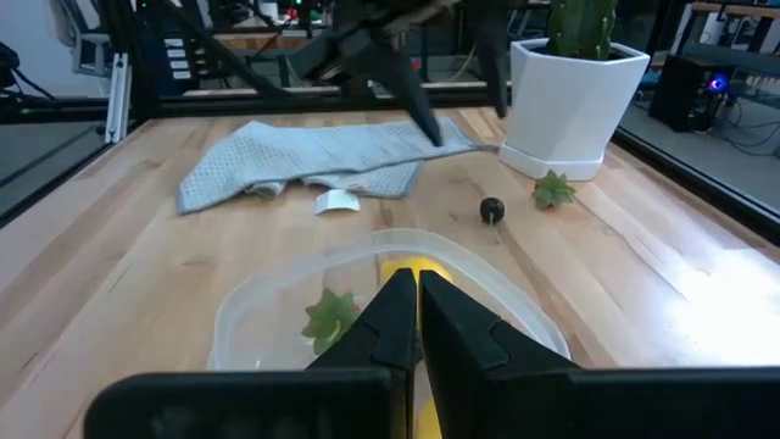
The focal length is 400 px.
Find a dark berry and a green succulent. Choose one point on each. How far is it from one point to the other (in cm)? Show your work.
Dark berry: pixel (490, 210), depth ≈ 38.7 cm
Green succulent: pixel (555, 189), depth ≈ 40.5 cm
Gap across the image ≈ 7.4 cm
Depth gap = 40.5 - 38.7 = 1.8 cm
Total distance = sqrt(gap across the image^2 + depth gap^2) = sqrt(7.4^2 + 1.8^2) = 7.6 cm
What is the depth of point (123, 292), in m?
0.309
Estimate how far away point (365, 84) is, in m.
0.713
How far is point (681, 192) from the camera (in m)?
0.446
